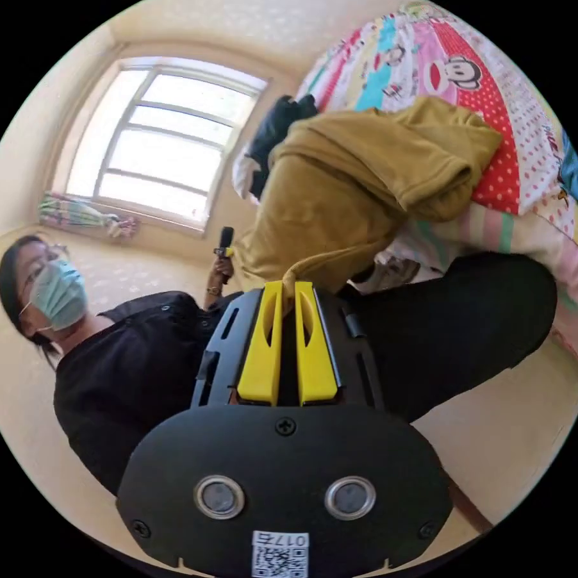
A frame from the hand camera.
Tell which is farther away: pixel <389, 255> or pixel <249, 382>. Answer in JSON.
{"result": "pixel <389, 255>"}
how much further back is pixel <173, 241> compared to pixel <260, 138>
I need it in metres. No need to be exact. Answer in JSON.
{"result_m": 0.86}
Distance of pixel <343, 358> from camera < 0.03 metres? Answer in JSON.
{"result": false}
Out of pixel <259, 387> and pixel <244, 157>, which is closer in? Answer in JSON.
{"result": "pixel <259, 387>"}
